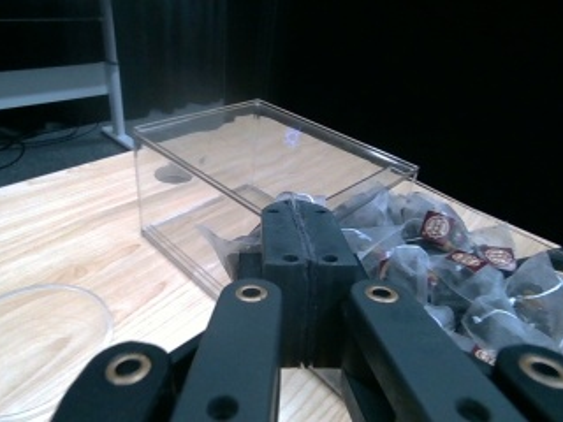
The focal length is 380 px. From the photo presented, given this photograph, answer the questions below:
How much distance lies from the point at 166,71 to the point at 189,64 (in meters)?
0.151

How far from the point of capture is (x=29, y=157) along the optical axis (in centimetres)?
160.6

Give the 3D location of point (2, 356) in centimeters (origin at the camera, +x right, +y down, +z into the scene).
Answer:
(-18.8, 9.8, 24.3)

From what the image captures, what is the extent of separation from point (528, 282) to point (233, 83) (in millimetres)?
1342

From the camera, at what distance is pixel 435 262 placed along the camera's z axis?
0.248m

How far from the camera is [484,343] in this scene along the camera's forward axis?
0.688ft

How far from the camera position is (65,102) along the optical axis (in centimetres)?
186.7

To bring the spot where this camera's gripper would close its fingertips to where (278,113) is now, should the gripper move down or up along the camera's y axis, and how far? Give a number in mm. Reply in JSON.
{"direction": "up", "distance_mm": 108}

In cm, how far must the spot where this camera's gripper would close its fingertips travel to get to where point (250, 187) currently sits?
35.3

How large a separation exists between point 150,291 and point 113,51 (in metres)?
1.681

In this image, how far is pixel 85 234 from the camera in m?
0.355

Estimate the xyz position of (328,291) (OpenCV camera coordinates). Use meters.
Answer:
(0.010, 0.017, 0.083)

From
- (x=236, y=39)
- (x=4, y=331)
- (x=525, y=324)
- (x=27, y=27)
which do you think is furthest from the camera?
(x=27, y=27)

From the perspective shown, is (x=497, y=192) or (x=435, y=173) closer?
(x=497, y=192)

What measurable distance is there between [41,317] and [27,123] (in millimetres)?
1940

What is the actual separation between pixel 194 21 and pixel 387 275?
2218 mm

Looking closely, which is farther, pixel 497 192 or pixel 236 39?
pixel 236 39

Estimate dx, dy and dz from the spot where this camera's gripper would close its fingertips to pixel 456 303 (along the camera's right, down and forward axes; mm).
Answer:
(101, 47, 118)

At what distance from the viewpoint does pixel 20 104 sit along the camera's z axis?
1.464 m

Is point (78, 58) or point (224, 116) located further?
point (78, 58)

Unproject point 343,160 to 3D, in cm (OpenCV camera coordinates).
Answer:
(5.7, -4.7, 36.2)

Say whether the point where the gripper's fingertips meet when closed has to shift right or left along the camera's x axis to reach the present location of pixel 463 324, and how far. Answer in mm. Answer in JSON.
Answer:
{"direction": "right", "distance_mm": 99}

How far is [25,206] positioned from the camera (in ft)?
1.230

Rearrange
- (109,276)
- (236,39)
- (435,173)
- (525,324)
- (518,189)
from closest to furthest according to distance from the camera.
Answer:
(525,324), (109,276), (518,189), (435,173), (236,39)

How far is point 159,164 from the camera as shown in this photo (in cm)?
30.0

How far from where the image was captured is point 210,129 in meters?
0.372

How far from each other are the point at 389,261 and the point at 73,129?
205.8cm
